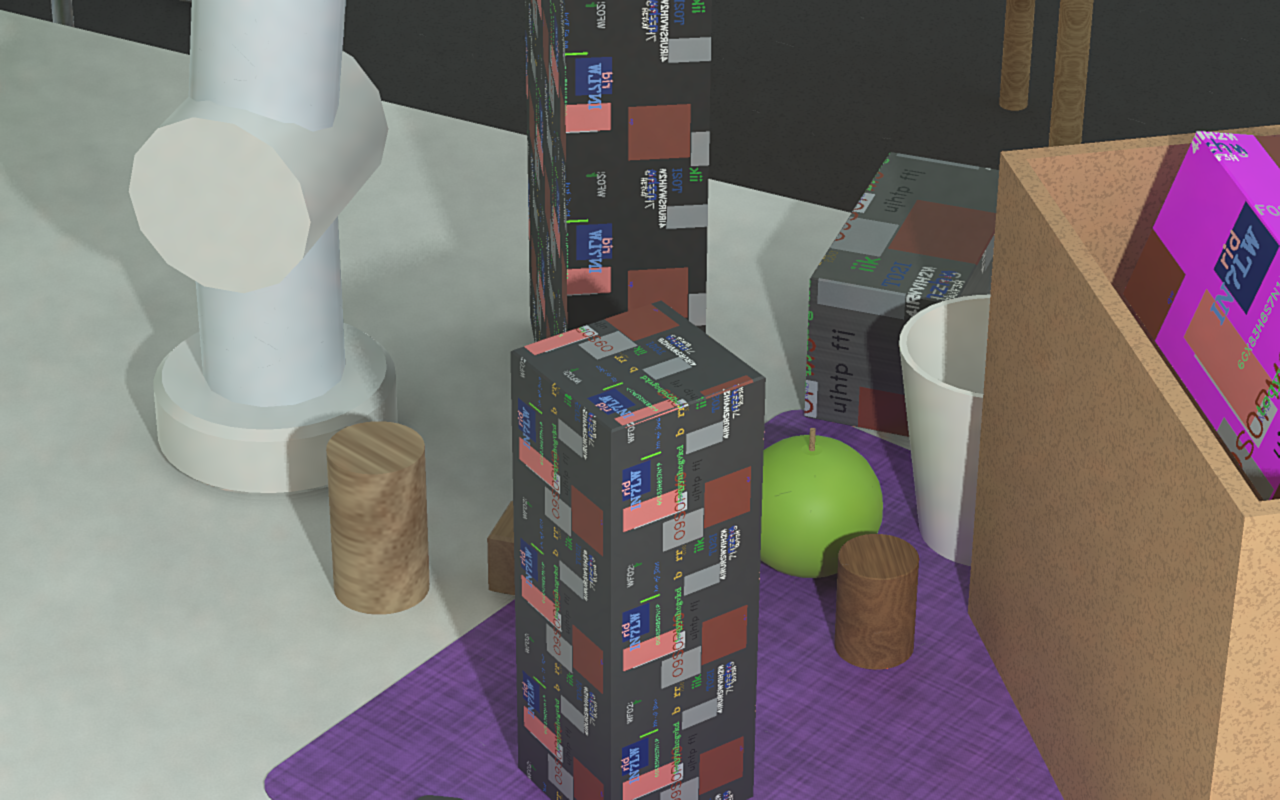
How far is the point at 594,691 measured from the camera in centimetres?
120.7

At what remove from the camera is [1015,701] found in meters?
1.321

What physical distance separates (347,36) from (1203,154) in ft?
7.362

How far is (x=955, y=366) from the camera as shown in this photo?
1.424 meters

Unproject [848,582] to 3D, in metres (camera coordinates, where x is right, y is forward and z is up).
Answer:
(0.085, 1.325, -0.075)

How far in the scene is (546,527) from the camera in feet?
3.937

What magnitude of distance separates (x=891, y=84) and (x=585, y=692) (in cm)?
213.7

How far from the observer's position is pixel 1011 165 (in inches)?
49.24

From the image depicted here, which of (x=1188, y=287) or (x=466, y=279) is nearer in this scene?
(x=1188, y=287)

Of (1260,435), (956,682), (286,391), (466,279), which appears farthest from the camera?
(466,279)

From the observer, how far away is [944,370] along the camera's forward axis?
1.422 metres

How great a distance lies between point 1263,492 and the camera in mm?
1173

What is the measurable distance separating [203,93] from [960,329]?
34.3cm

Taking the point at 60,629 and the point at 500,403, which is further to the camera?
the point at 500,403

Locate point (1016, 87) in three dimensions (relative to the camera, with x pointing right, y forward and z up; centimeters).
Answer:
(37.5, 322.7, 31.1)

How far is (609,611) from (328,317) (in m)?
0.317

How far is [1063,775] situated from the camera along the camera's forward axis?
1.267 m
